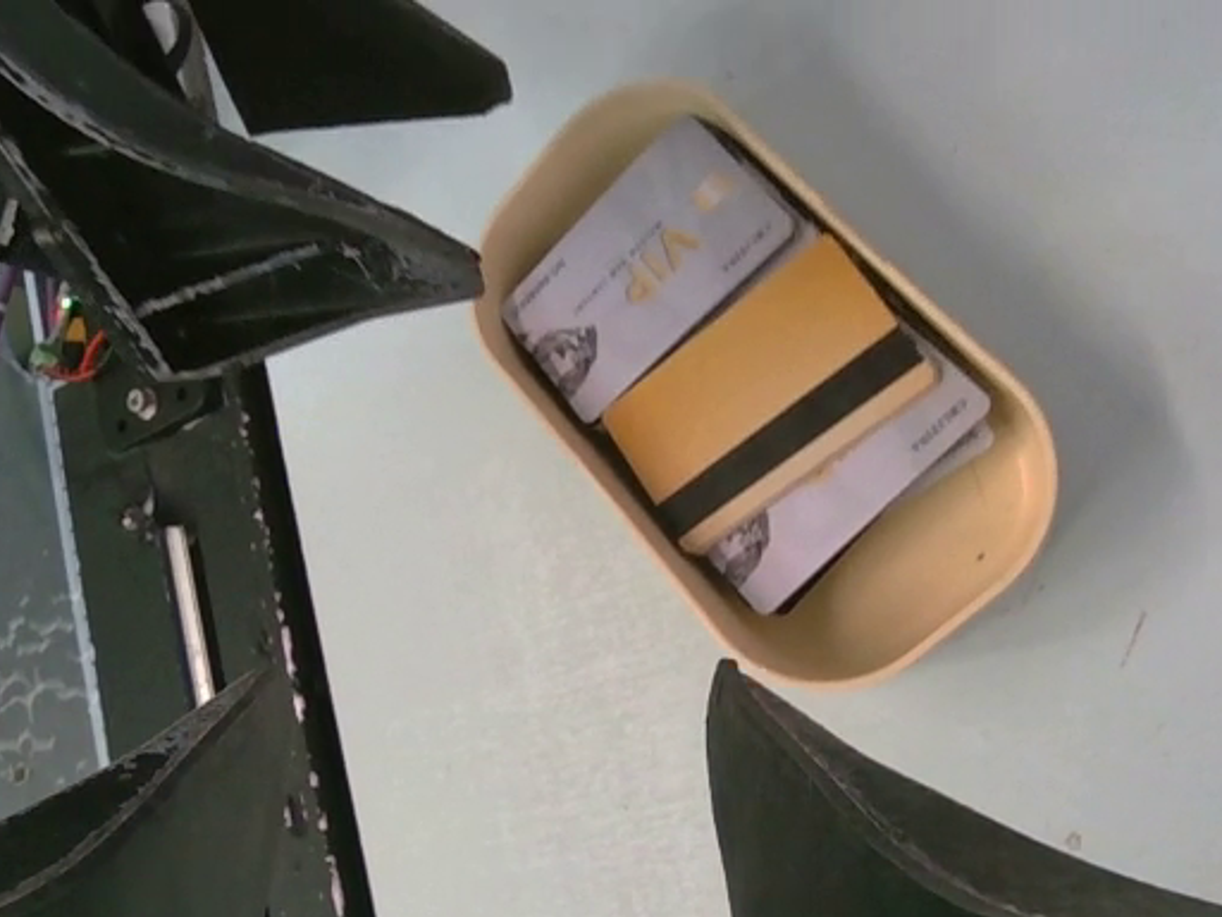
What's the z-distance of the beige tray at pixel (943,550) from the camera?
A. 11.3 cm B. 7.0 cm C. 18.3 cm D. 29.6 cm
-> D. 29.6 cm
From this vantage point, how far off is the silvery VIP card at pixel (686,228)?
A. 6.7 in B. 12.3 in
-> B. 12.3 in
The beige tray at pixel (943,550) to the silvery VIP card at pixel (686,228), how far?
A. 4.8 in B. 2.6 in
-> A. 4.8 in
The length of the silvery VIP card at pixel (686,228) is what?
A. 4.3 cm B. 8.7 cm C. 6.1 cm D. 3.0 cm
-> B. 8.7 cm
